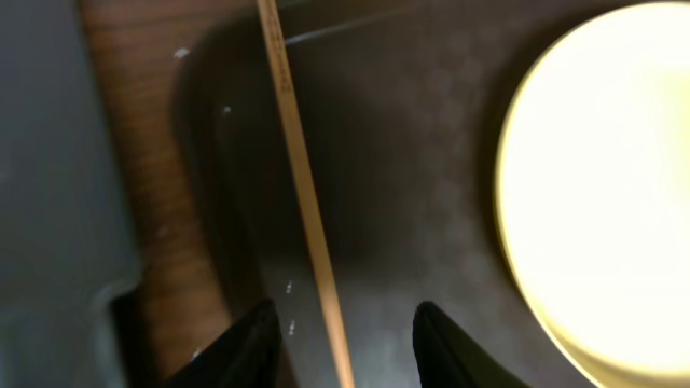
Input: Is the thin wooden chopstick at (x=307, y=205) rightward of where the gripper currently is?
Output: nope
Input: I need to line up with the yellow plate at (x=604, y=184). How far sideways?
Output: The side offset from the fingertips to the yellow plate at (x=604, y=184) works out to 12.8 centimetres right.
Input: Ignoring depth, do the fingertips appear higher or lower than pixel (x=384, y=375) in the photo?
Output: The fingertips are higher in the photo.
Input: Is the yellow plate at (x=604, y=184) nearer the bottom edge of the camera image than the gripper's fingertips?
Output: Nope.
